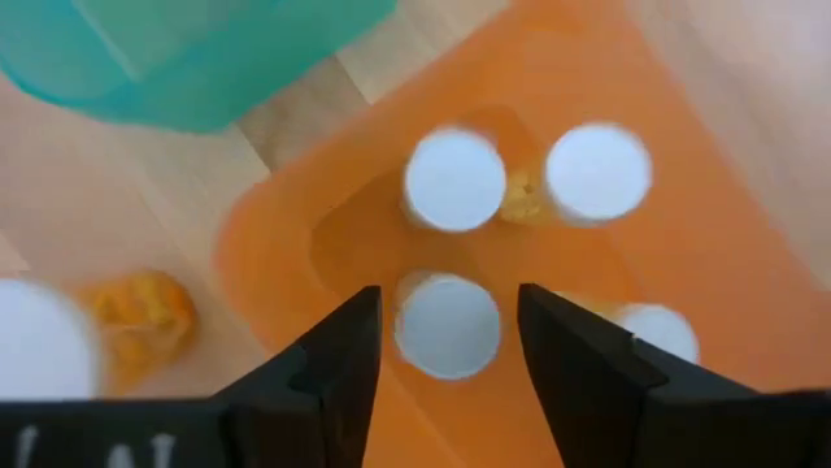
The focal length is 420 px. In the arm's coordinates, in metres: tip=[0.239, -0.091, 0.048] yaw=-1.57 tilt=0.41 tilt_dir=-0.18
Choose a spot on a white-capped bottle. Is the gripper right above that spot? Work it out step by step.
White-capped bottle: at (448, 326)
Going straight down, the gripper lands at: (453, 306)
Error right in the image: about -0.002 m
Error up in the image: about -0.005 m
Image right, in the arm's axes = (cos(yaw), sin(yaw)) = (cos(-1.57), sin(-1.57)) = (0.001, -1.000)
Image up, in the arm's axes = (-sin(yaw), cos(yaw)) = (1.000, 0.001)
Move = error right * image right + error up * image up = -0.002 * (0.001, -1.000) + (-0.005) * (1.000, 0.001) = (-0.005, 0.002) m
Target = tip + move = (0.239, -0.091) + (-0.005, 0.002) = (0.234, -0.089) m
Length of the move = sqrt((-0.005)^2 + 0.002^2) = 0.005 m
Lined up (within 0.02 m)? 0.005 < 0.02, so yes
